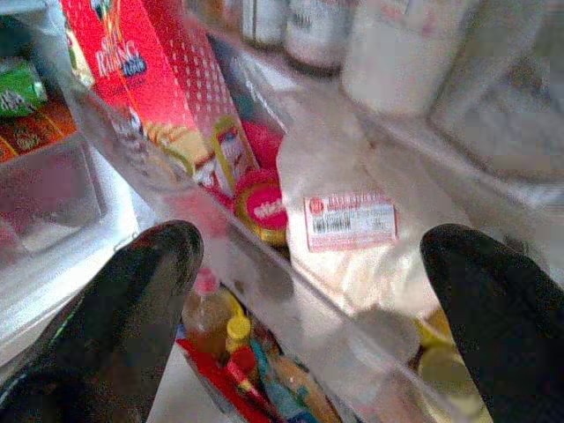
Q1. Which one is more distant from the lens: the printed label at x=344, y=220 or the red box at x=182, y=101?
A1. The red box.

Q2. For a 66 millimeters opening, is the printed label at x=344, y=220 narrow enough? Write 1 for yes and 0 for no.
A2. 1

